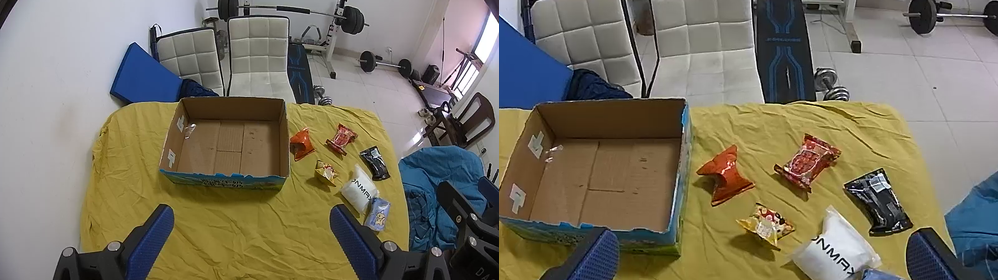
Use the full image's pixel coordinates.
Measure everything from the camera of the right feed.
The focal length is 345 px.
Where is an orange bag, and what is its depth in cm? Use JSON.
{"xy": [725, 181], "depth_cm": 59.5}
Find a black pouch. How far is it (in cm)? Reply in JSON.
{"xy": [877, 201], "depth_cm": 58.8}
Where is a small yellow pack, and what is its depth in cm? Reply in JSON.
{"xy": [766, 223], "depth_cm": 55.3}
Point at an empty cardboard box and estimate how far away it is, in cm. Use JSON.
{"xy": [519, 177], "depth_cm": 53.8}
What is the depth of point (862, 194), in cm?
60.0
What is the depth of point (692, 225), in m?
0.574
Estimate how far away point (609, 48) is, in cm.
115.5
